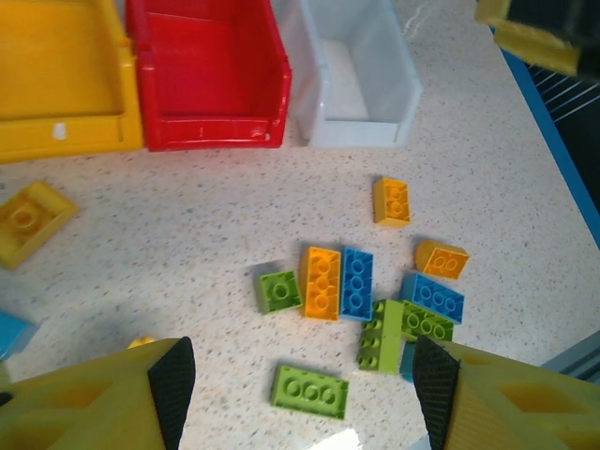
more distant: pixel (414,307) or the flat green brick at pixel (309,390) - pixel (414,307)
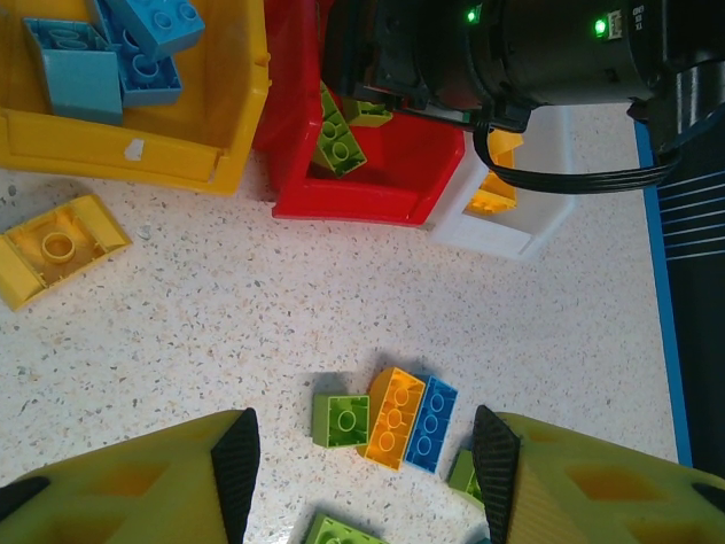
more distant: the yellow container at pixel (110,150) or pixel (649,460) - the yellow container at pixel (110,150)
